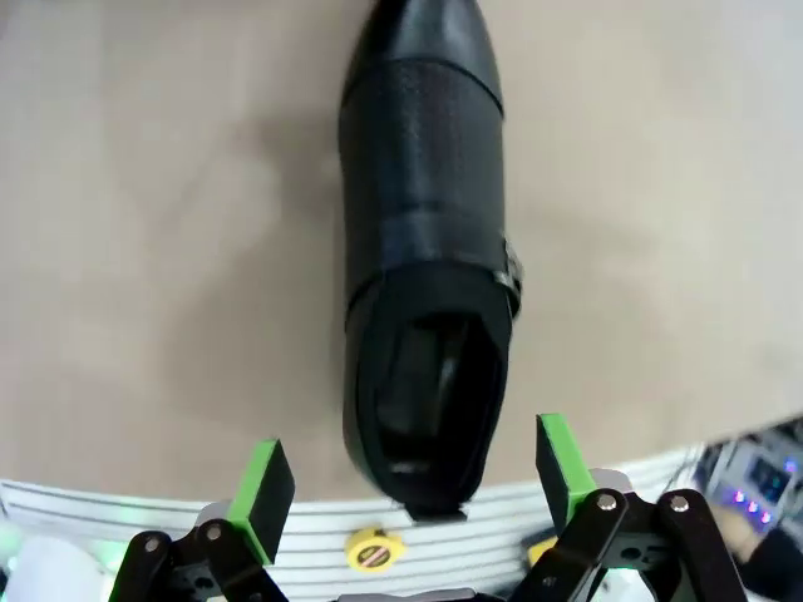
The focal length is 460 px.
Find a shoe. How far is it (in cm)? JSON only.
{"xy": [427, 265], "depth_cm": 16.5}
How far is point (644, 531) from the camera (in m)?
0.09
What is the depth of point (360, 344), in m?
0.17
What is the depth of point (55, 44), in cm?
16.4
